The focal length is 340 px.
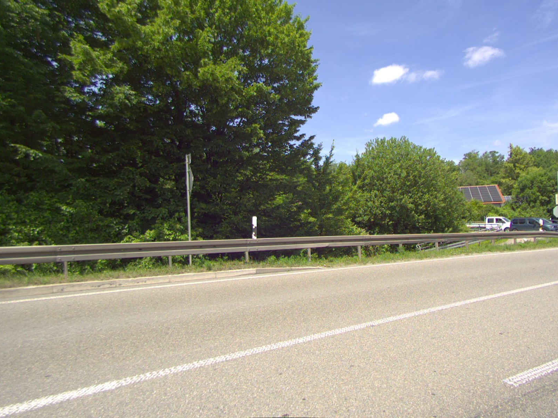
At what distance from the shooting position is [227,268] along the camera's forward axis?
7920 mm

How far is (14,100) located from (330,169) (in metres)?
10.6

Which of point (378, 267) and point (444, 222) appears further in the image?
point (444, 222)

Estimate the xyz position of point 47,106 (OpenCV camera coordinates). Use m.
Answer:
(-5.96, -2.53, 9.06)

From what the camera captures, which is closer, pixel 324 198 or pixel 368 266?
pixel 368 266

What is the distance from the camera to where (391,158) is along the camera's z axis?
1000 inches

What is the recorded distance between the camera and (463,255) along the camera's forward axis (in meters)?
11.6

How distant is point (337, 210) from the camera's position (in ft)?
49.2

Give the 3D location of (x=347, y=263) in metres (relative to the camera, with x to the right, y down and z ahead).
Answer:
(1.96, 1.48, 9.71)

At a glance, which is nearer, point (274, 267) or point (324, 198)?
point (274, 267)

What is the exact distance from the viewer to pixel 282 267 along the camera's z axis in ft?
28.3

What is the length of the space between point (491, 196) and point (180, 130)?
72512 millimetres

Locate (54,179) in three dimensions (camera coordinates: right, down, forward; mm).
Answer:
(-6207, -780, 9722)

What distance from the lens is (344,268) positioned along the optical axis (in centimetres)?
874

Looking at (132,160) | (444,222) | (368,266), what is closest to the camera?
(368,266)

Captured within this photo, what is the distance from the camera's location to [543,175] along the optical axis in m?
58.3

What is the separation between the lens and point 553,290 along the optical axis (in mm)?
6541

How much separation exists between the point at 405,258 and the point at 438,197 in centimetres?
1340

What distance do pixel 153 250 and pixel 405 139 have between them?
22.5 m

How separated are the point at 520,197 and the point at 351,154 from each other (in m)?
50.6

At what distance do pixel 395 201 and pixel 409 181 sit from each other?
2.56m

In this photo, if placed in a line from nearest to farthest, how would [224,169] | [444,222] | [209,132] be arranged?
[224,169]
[209,132]
[444,222]

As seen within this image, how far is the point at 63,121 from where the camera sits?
9.20 meters
